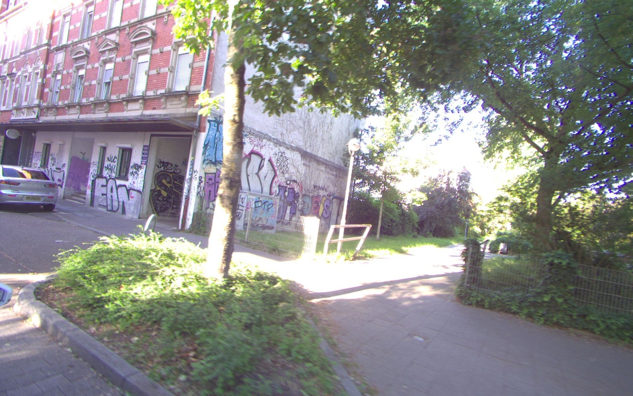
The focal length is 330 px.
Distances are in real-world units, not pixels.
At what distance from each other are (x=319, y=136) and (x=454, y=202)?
723 inches

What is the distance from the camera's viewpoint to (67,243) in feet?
24.7

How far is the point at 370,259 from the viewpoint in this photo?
445 inches

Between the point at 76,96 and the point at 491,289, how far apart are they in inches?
830

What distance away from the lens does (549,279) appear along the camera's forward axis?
6086 millimetres

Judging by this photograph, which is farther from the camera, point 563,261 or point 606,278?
point 606,278

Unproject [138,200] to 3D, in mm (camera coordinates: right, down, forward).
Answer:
(-7189, -254, 13070)

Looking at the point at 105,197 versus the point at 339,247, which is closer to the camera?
the point at 339,247

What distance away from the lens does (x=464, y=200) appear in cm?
3270

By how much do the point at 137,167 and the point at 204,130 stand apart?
3.98 metres

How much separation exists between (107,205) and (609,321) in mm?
16953

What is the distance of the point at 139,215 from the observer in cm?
1288

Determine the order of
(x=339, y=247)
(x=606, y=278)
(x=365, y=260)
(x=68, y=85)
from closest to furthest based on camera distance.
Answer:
(x=606, y=278) → (x=365, y=260) → (x=339, y=247) → (x=68, y=85)

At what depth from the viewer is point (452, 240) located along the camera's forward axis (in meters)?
30.8

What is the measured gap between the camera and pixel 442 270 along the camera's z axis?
36.8 ft

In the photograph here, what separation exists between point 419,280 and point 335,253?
264cm

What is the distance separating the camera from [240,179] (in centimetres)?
446

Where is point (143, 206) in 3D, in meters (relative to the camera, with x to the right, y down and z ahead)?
(-6.99, -0.02, 13.03)

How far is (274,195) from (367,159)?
6.67 m

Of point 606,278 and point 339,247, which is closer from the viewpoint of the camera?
point 606,278

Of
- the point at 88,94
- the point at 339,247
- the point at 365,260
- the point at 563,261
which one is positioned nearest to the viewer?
the point at 563,261

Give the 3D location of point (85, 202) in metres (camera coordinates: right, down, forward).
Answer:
(-11.41, -0.21, 15.94)

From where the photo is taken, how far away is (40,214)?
11.4 meters
